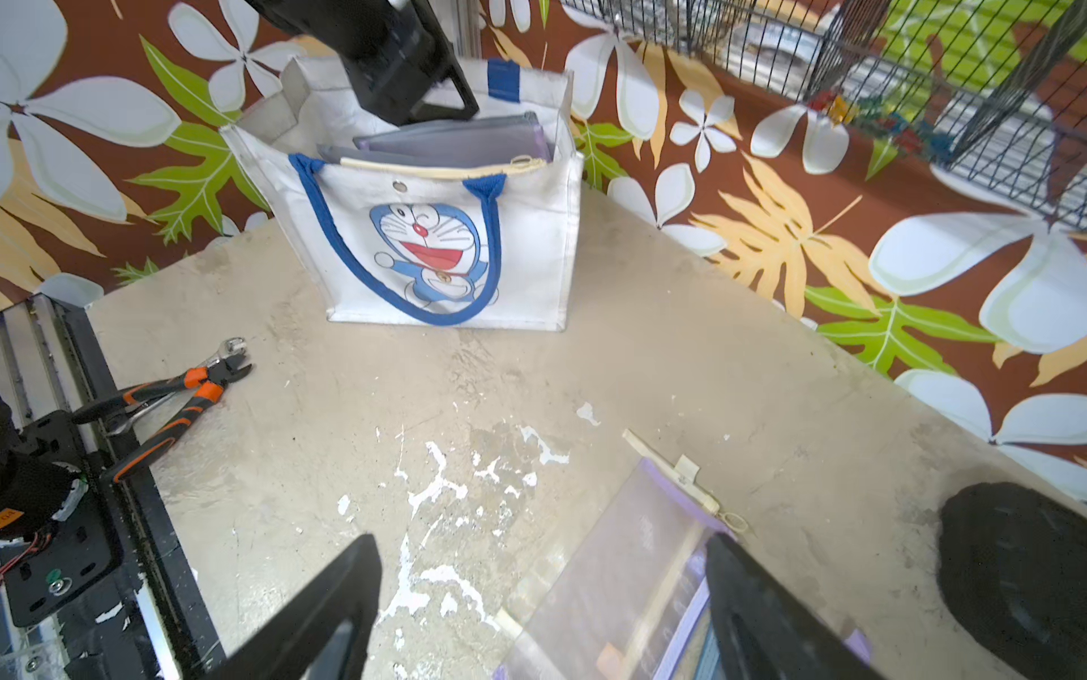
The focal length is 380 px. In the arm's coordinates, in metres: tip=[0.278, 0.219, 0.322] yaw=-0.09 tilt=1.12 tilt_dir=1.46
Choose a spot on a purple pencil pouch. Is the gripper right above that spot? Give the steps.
Purple pencil pouch: at (624, 577)
Spot straight below the gripper: (524, 625)
Offset right in the picture ≈ 0.094 m
Offset up in the picture ≈ 0.038 m
Picture right, in the arm's axes = (cos(yaw), sin(yaw)) = (cos(-0.09), sin(-0.09)) = (0.996, -0.090)
Picture up, in the arm's axes = (-sin(yaw), cos(yaw)) = (0.090, 0.996)
Move = offset right × picture right + offset up × picture up = 0.094 × (0.996, -0.090) + 0.038 × (0.090, 0.996) = (0.097, 0.029) m
Goal = tip + move = (0.278, 0.219) + (0.097, 0.029) = (0.375, 0.248) m
Distance to move = √(0.097² + 0.029²) = 0.101 m
Lined up (within 0.02 m)? 0.101 ≥ 0.02, so no
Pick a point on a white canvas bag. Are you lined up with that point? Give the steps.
White canvas bag: at (448, 247)
Spot straight below the gripper: (524, 625)
Offset right in the picture ≈ -0.096 m
Offset up in the picture ≈ 0.302 m
Picture right, in the arm's axes = (cos(yaw), sin(yaw)) = (cos(-0.09), sin(-0.09)) = (0.996, -0.090)
Picture up, in the arm's axes = (-sin(yaw), cos(yaw)) = (0.090, 0.996)
Move = offset right × picture right + offset up × picture up = -0.096 × (0.996, -0.090) + 0.302 × (0.090, 0.996) = (-0.068, 0.309) m
Goal = tip + move = (0.278, 0.219) + (-0.068, 0.309) = (0.210, 0.528) m
Distance to move = √((-0.068)² + 0.309²) = 0.316 m
Lined up (within 0.02 m)? 0.316 ≥ 0.02, so no
